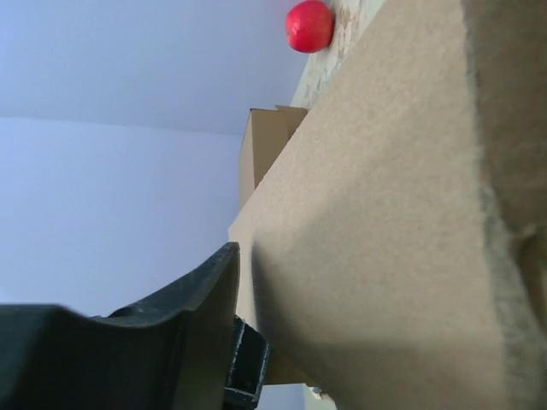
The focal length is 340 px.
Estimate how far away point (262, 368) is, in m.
0.24
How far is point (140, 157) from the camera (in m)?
0.80
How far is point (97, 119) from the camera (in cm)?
78.3
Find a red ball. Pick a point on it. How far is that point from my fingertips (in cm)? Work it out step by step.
Where the fingertips would meet: at (277, 250), depth ≈ 14.9 cm
Red ball: at (310, 20), depth ≈ 51.0 cm
Forward = object depth − fingertip depth = 51.0 − 14.9 = 36.1 cm
Right of the fingertips ≈ 4.8 cm
Down from the fingertips ≈ -30.8 cm
Distance = √(forward² + right² + down²) = √(36.1² + 4.8² + (-30.8)²) = 47.7 cm
